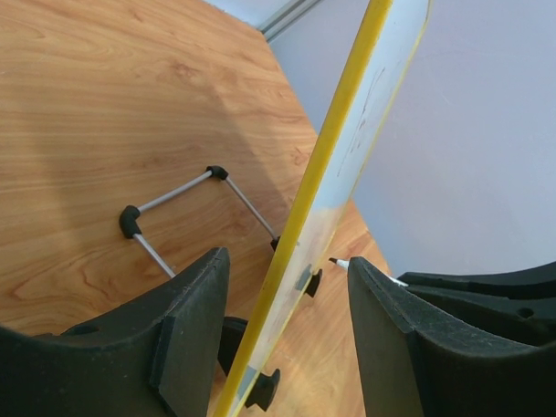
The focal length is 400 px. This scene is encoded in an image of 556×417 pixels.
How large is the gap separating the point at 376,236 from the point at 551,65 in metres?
0.436

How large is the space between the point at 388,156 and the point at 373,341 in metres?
0.731

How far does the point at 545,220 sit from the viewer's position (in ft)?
2.289

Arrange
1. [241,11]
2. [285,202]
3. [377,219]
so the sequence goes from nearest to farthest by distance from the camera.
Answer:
[285,202] → [241,11] → [377,219]

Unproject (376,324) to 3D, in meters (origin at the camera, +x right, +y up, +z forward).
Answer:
(0.025, -0.029, 0.098)

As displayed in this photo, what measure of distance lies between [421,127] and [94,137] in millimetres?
630

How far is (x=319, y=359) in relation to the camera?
1.321 ft

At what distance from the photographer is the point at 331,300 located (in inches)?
19.25

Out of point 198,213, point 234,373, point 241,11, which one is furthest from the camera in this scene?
point 241,11

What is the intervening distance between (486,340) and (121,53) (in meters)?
0.388

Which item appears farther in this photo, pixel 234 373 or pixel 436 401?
pixel 234 373

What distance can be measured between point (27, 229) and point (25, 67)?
4.82 inches

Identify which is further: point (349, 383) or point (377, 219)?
point (377, 219)

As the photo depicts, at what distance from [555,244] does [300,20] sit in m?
0.657

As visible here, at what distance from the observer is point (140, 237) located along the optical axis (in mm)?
278

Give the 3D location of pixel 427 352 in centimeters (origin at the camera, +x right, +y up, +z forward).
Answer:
(2.5, -2.4, 6.3)

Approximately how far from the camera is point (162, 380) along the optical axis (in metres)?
0.074

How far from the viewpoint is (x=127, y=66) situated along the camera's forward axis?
0.366 metres

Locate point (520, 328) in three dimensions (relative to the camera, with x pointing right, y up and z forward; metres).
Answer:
(0.149, -0.074, 0.235)

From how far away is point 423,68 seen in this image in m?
0.739

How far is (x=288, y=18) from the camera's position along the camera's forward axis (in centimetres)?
81.2

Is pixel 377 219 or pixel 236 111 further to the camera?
pixel 377 219

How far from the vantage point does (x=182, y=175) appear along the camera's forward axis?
1.172 feet
